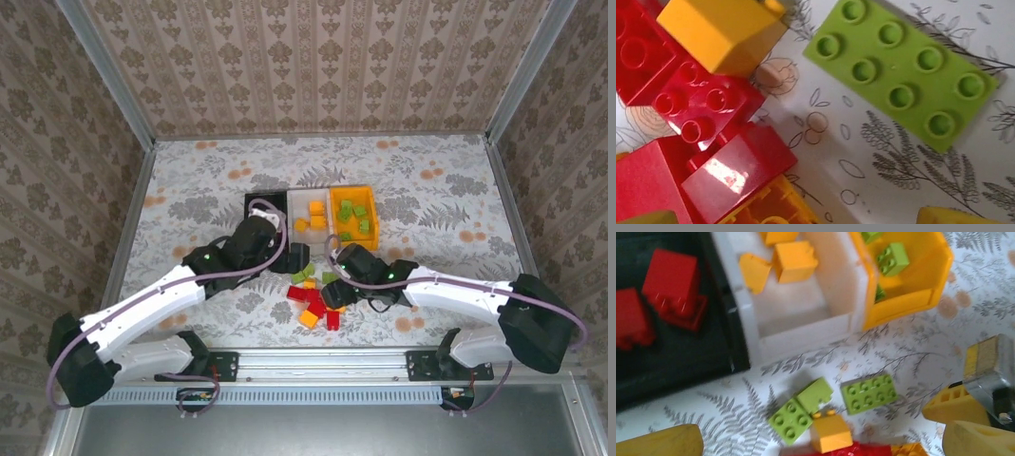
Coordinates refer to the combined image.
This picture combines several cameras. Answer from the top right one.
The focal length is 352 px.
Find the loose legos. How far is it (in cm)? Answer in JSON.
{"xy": [697, 101], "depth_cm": 13.6}
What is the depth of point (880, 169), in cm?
13.6
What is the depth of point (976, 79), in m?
0.115
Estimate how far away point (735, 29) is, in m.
0.125
